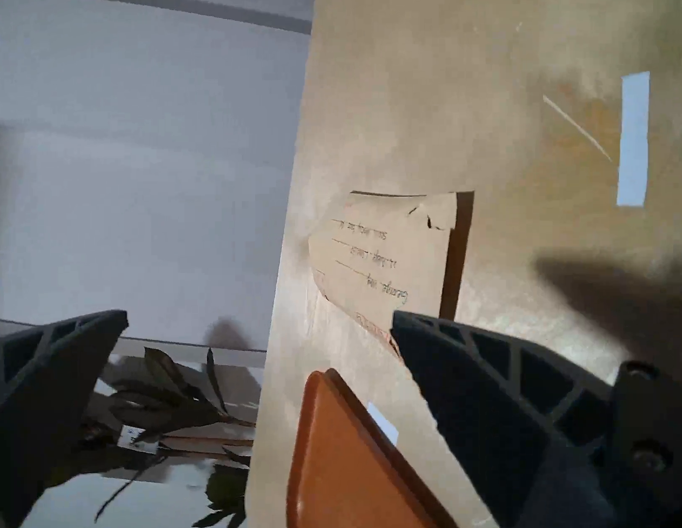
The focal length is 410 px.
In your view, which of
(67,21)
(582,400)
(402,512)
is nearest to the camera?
(582,400)

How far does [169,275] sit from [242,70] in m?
0.853

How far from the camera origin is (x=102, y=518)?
1.553m

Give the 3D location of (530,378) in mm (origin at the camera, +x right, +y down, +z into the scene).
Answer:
(38, 23, 85)

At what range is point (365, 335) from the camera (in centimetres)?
31.3

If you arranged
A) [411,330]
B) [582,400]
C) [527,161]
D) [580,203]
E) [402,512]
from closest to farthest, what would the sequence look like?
[582,400], [411,330], [580,203], [527,161], [402,512]

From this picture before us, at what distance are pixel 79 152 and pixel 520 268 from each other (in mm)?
1661

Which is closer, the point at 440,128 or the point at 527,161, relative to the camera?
the point at 527,161

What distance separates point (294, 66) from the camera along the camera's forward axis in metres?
1.444

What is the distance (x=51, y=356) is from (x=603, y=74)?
0.622 feet

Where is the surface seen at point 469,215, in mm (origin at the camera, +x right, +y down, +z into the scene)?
(65, -24, 212)

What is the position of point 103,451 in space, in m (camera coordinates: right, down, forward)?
(-0.714, 0.603, 1.162)

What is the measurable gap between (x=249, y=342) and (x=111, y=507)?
926 mm

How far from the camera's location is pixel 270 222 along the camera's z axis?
164.7 cm

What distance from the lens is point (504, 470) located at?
0.078 m

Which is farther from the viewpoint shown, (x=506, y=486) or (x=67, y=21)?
(x=67, y=21)

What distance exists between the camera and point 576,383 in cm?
7.5

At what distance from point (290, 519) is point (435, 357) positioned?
37.2cm

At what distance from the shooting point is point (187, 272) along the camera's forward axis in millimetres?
1576

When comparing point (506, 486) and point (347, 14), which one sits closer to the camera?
point (506, 486)

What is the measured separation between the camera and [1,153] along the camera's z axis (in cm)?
127.5

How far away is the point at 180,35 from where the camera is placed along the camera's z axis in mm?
1291

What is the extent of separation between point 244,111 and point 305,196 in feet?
3.506
